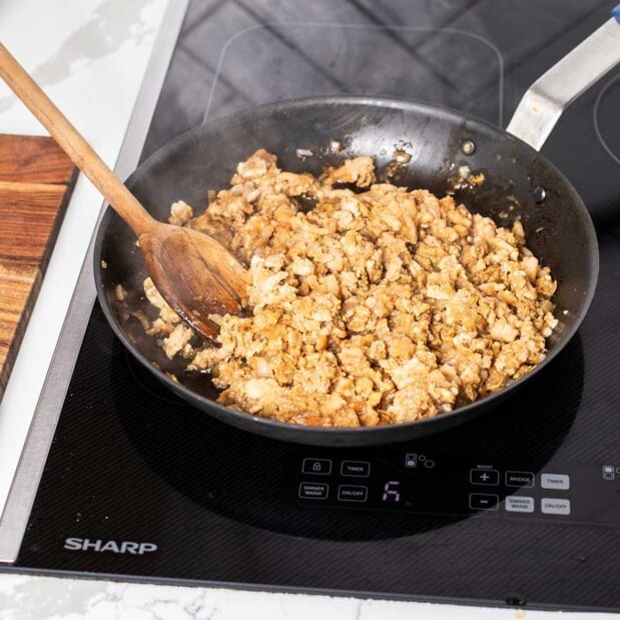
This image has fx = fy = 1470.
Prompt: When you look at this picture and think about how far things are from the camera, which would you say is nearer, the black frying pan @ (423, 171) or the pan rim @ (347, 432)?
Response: pan rim

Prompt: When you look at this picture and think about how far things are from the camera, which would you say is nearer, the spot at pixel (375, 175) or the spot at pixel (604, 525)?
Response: spot at pixel (604, 525)

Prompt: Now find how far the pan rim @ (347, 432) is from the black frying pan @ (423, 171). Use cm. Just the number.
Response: 24.6

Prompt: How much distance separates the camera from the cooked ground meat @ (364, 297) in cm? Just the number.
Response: 82.6

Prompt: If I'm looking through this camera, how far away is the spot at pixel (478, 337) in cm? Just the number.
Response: 80.9

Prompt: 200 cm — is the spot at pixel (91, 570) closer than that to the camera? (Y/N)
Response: Y

